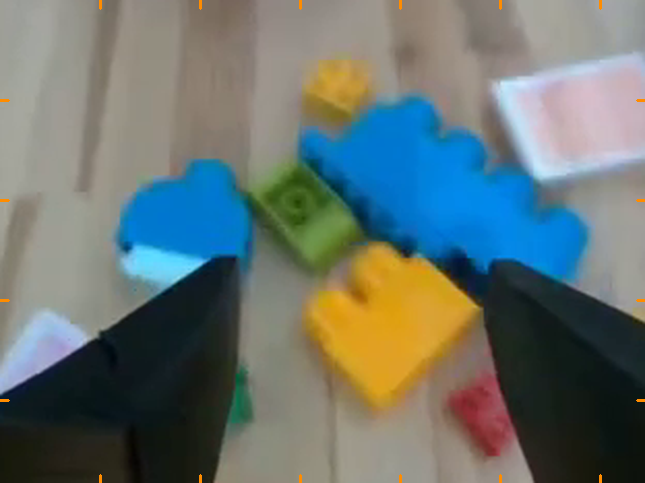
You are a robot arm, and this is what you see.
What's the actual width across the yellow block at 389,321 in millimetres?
66 mm.

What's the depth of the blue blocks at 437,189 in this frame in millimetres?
335 mm.

